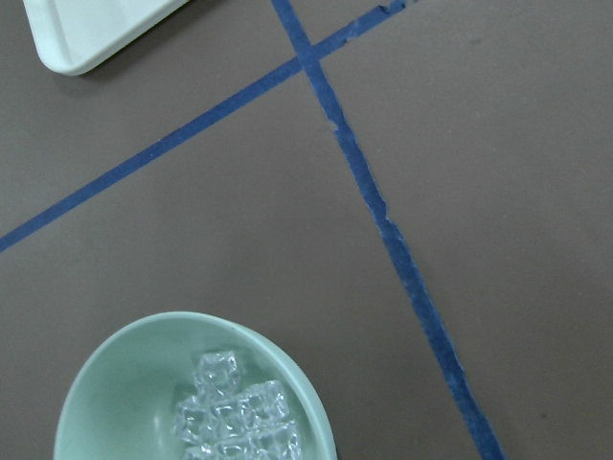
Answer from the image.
From this vantage point, how far off is the point at (574, 81)? Round it. -> 0.21 metres
I want to know how far the point at (297, 346) is from the camera. Round it. -> 0.23 metres
Please tell me the depth of the point at (411, 95) as seen from the camera. Round it. -> 0.23 metres
What is the distance between the camera and the point at (176, 345)? Round it. -> 0.22 metres
Which is closer to where the photo was taken from, the point at (130, 43) or the point at (311, 41)? -> the point at (311, 41)
Give me the range from the camera to the point at (600, 169). Round it. -> 0.20 metres
Please give distance of the point at (297, 346) from the point at (311, 41). Round it. -> 0.17 metres
